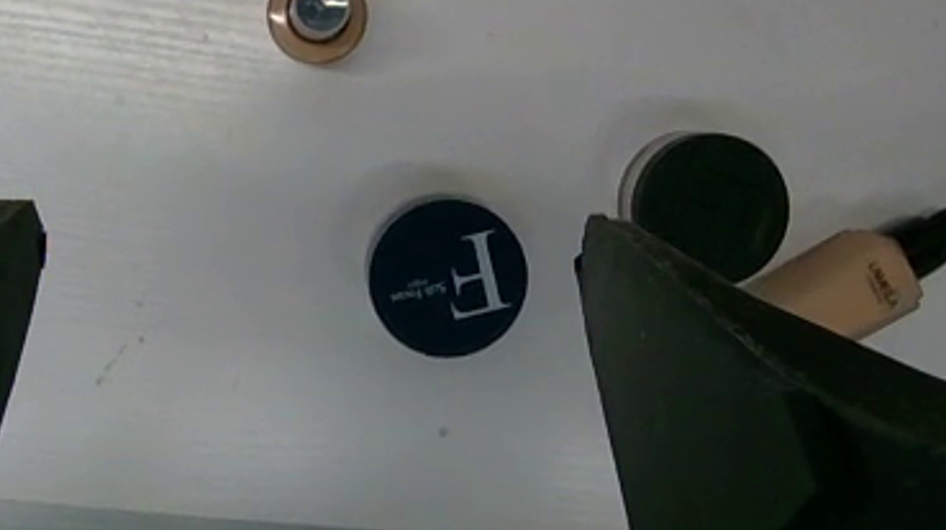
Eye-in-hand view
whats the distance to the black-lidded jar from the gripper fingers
291 millimeters.
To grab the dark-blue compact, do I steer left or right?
Right.
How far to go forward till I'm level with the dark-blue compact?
121 millimeters.
